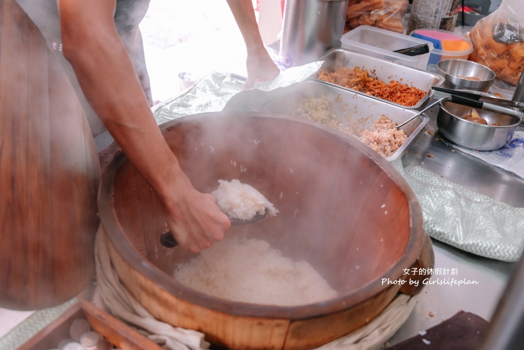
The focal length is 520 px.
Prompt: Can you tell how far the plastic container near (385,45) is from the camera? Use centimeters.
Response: around 131.6 centimetres

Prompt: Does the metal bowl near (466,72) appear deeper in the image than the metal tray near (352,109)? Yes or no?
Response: yes

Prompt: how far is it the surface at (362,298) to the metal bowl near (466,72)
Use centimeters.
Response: around 86.4 centimetres

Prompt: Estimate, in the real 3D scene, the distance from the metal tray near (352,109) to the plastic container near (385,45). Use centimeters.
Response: around 37.6 centimetres

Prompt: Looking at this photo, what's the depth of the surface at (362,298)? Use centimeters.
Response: around 53.2 centimetres

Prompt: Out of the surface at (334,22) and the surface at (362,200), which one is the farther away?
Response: the surface at (334,22)

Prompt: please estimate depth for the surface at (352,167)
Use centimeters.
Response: around 72.3 centimetres

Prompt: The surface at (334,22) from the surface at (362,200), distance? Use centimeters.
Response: around 60.5 centimetres

